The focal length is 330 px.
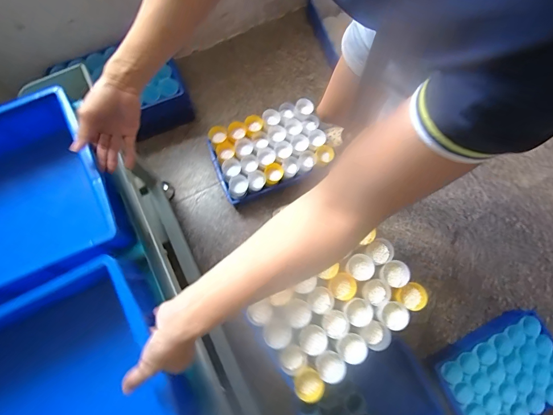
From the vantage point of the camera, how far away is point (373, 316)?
75.3 cm

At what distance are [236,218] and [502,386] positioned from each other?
1008mm

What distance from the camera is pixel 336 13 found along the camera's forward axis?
1.207 m

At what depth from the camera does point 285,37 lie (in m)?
1.358

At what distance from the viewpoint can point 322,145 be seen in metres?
1.104

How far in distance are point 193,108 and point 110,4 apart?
414mm

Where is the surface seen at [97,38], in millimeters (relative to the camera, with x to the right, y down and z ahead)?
(-611, -577, 1116)

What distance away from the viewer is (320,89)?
1.296m

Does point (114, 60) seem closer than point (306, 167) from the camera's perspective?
Yes

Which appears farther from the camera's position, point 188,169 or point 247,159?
point 188,169

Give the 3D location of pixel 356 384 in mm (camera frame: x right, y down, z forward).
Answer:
(245, 539, 994)

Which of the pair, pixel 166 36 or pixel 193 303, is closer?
pixel 193 303

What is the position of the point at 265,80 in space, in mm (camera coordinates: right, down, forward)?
(-43, -511, 1300)

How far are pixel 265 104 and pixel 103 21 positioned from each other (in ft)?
1.998

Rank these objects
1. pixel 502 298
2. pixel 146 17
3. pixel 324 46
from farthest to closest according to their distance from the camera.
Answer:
pixel 324 46 > pixel 502 298 > pixel 146 17

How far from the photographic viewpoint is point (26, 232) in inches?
22.64

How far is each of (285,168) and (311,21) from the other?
71.0cm

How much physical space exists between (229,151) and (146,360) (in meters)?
0.826

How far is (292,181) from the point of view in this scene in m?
1.215

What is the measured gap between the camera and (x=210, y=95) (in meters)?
1.298

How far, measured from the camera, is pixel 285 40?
135.5 centimetres

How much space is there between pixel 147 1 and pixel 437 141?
409mm

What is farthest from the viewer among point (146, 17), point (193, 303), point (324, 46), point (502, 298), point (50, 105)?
point (324, 46)
